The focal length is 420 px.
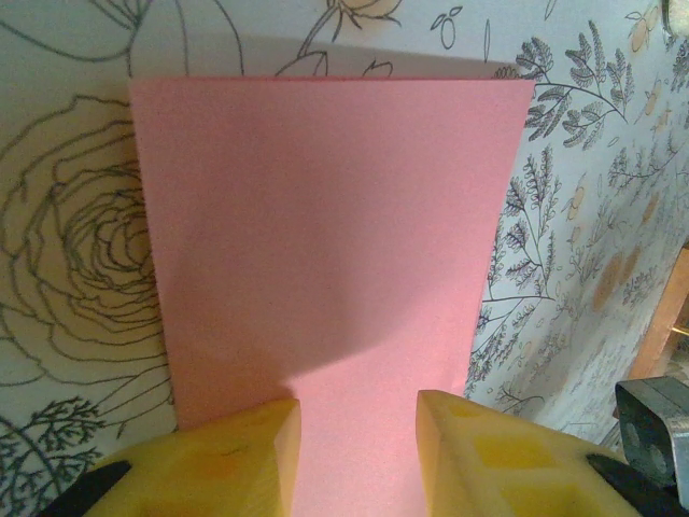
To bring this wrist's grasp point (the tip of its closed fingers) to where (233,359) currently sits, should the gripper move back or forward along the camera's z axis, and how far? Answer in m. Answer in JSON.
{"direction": "back", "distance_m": 0.018}

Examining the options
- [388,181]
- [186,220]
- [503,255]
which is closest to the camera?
[186,220]

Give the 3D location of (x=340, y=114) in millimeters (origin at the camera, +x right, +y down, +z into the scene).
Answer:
(-1, -25, 73)

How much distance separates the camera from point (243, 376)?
7.9cm

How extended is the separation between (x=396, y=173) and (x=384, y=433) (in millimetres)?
78

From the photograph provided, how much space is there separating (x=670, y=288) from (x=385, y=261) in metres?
0.44

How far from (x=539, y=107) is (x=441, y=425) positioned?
0.10 metres

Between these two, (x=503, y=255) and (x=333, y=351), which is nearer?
(x=333, y=351)

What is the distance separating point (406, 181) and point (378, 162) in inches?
0.41

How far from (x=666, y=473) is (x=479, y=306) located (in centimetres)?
10.8

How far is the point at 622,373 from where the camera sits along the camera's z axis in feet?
1.37

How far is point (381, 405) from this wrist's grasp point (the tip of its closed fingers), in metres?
0.03

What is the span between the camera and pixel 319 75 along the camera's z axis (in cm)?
6.8

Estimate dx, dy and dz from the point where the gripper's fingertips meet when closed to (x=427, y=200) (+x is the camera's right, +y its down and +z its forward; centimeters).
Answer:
(1.7, -4.8, 0.4)

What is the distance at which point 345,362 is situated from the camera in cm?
9.8

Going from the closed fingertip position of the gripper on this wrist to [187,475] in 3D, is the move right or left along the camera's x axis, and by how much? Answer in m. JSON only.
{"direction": "left", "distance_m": 0.025}

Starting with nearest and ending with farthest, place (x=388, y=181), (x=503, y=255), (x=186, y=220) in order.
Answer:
(x=186, y=220) → (x=388, y=181) → (x=503, y=255)

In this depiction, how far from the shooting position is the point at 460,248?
0.12 meters

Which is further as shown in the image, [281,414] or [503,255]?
[503,255]

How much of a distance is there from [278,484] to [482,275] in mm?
86

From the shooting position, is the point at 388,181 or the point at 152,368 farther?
the point at 388,181

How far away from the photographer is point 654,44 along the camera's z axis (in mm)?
163

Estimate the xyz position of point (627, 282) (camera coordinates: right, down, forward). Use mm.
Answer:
(190, 16, 283)

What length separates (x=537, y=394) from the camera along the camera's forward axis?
0.23m

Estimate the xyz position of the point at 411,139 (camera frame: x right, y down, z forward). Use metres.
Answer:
(0.013, -0.025, 0.087)

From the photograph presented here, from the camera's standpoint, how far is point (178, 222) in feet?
0.20

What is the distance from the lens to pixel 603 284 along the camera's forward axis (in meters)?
0.24
